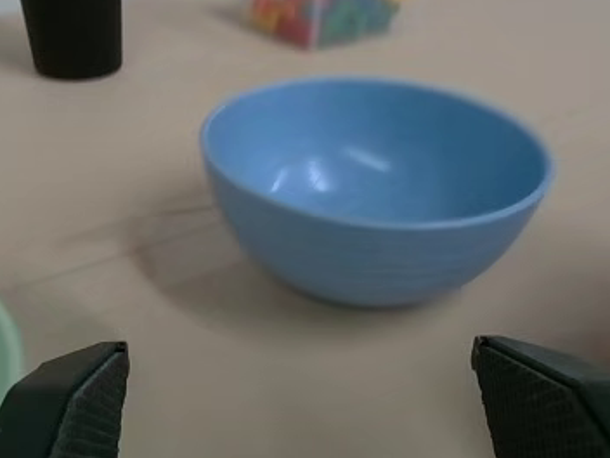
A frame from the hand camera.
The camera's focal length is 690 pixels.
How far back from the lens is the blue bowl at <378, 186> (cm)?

32.4 cm

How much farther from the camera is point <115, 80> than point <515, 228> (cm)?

24.3 cm

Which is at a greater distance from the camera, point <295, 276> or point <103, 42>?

Point <103, 42>

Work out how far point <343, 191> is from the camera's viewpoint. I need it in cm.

32.3 cm

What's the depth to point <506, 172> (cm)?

28.2 cm

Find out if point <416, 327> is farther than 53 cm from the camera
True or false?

False

